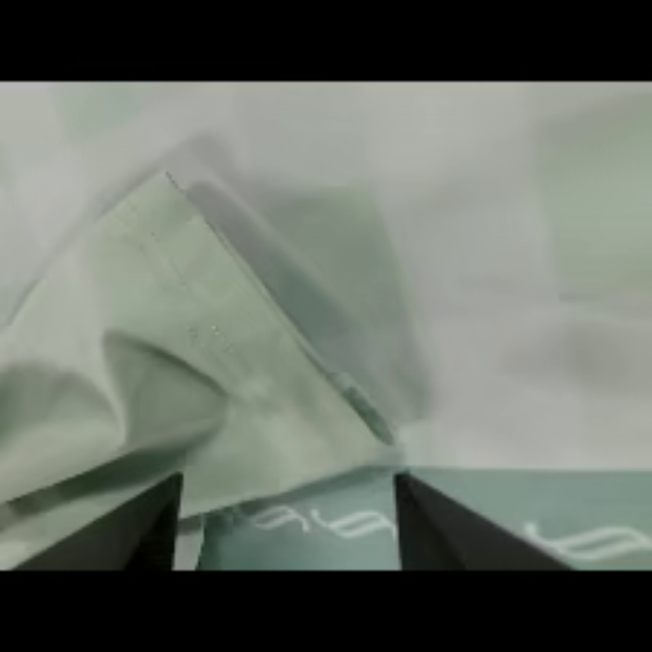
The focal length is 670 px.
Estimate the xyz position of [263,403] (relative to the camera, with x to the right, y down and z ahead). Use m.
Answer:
(-0.007, 0.014, 0.226)

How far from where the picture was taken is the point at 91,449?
254 millimetres

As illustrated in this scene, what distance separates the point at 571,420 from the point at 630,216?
0.051 m

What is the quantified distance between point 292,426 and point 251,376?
2.1 centimetres

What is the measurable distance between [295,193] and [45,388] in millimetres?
133

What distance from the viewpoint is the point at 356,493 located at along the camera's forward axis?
217mm

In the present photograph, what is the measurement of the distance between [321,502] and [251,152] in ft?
0.383

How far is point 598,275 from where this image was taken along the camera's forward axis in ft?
0.514

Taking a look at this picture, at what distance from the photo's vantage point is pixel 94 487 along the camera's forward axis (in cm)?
26.4

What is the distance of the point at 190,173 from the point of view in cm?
22.2

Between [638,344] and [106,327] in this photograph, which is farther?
[106,327]

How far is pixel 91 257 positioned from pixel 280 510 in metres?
0.115

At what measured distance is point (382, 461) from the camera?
0.684 ft

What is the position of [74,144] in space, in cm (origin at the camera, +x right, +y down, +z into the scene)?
(-7.9, -8.2, 25.2)

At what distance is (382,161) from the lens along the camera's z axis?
0.181 metres

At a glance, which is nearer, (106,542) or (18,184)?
(106,542)

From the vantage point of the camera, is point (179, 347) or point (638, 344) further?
point (179, 347)

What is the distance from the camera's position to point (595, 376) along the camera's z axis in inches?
6.42

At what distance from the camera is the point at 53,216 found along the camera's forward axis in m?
0.261

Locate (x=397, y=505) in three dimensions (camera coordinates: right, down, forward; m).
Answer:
(0.033, 0.041, 0.192)

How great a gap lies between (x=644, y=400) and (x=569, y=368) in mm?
18
